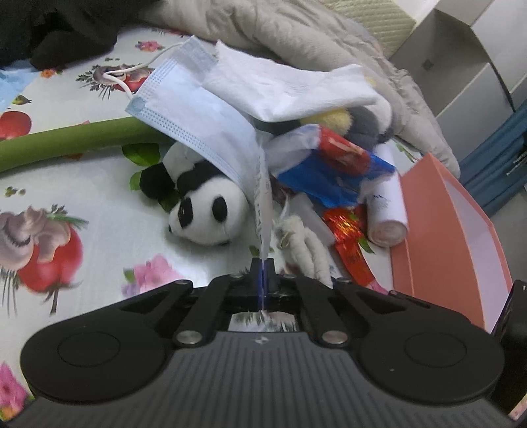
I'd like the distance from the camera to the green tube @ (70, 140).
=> about 0.172m
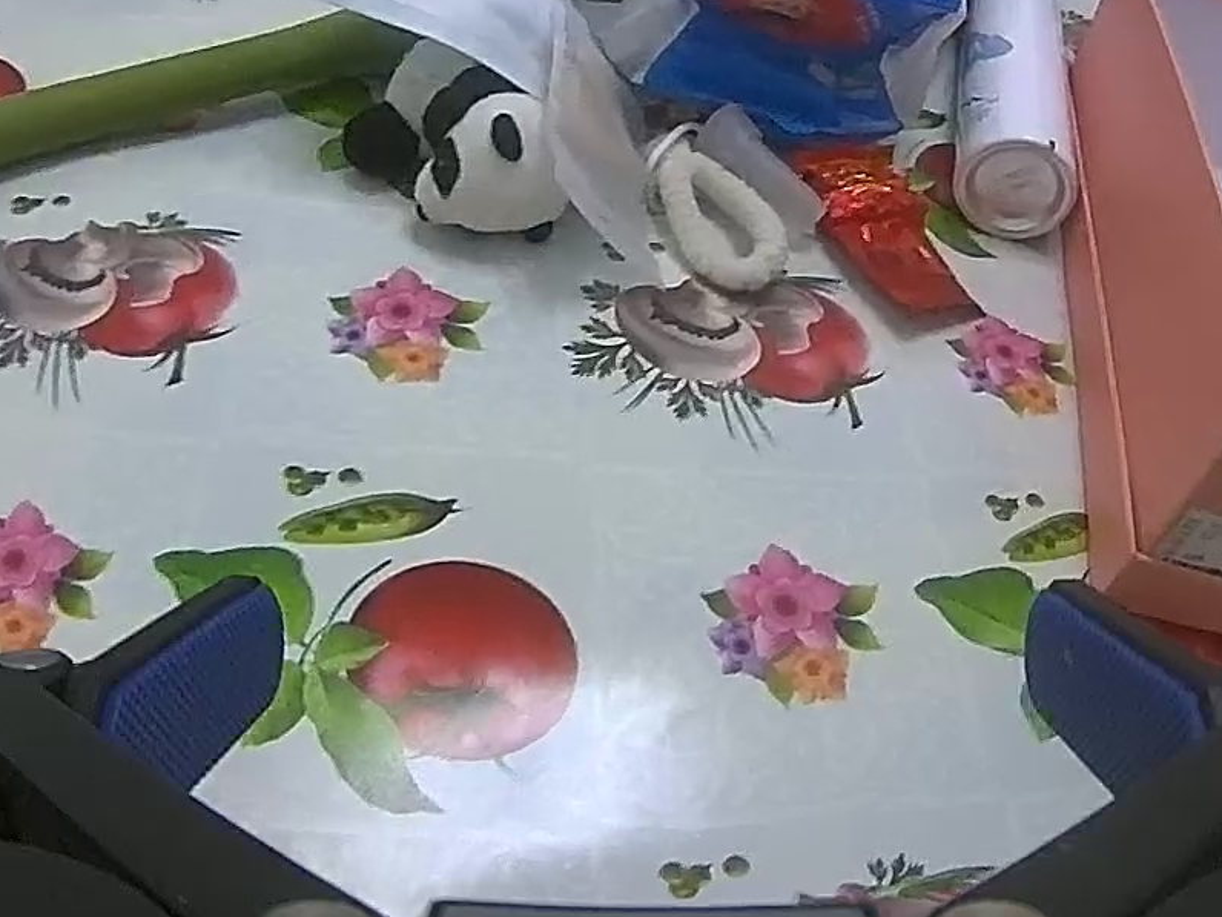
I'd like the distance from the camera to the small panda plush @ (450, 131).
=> about 0.438m
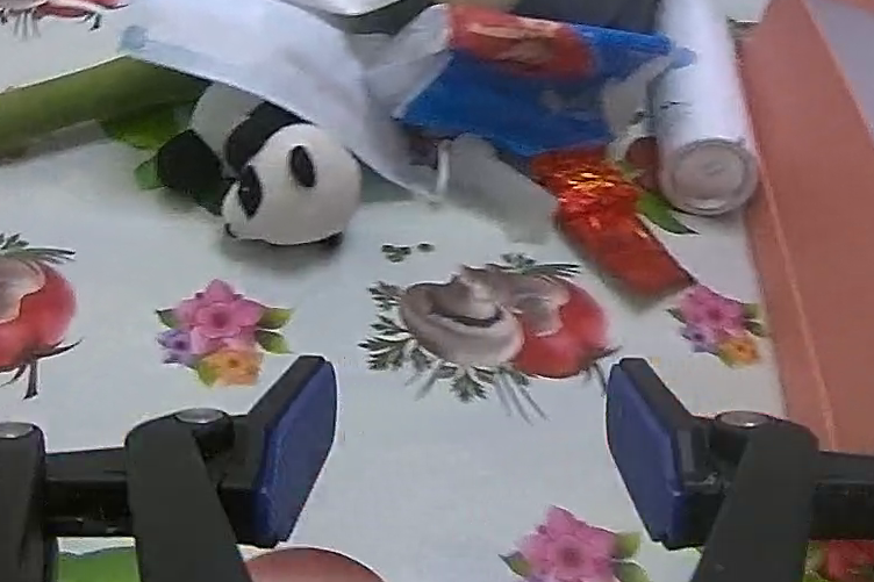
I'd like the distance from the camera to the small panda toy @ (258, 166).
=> about 0.378m
